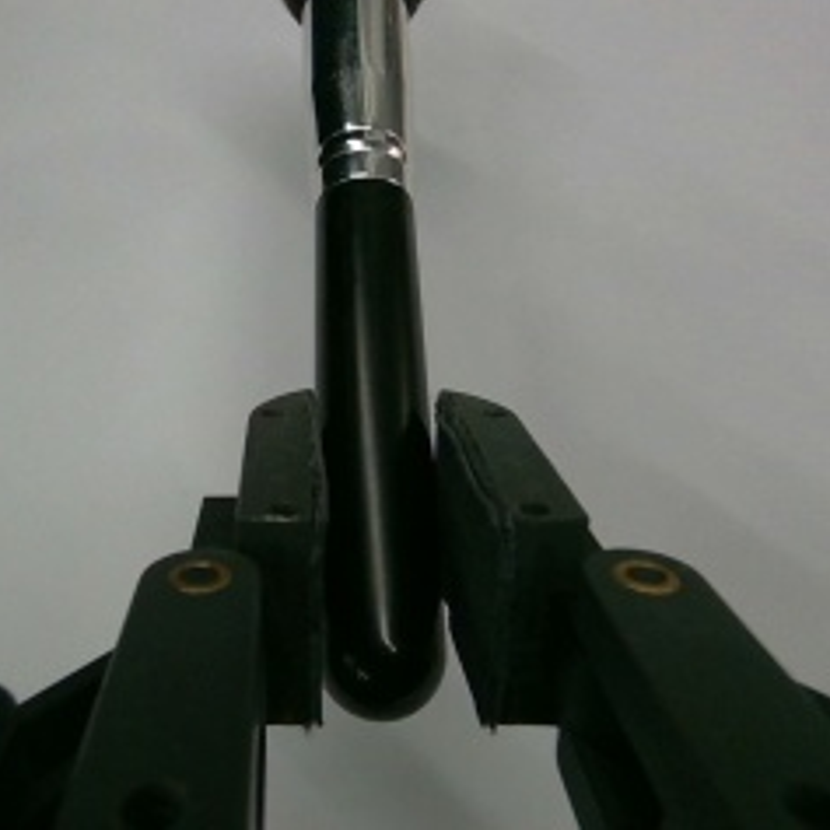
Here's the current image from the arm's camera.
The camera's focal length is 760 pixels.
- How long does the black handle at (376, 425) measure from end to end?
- 69 mm.
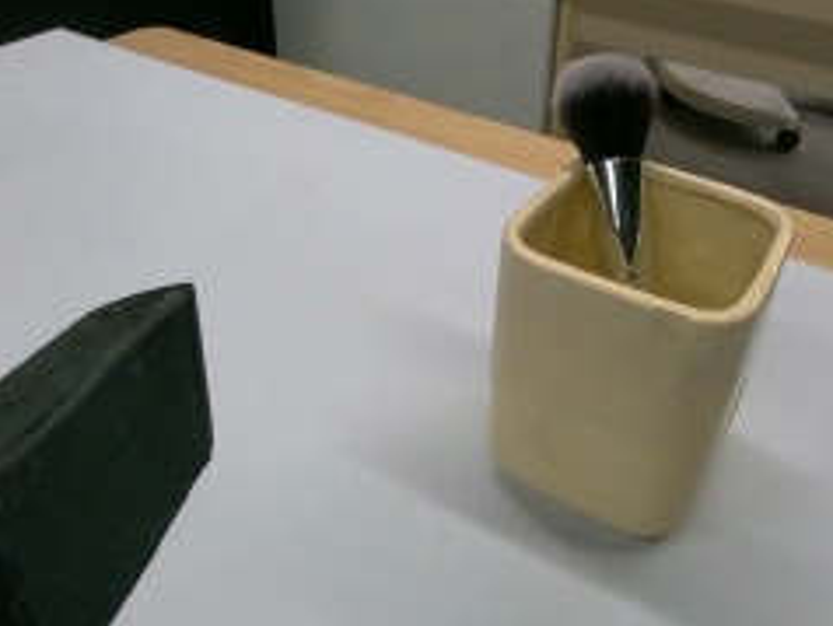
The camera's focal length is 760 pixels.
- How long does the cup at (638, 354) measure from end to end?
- 125 mm.
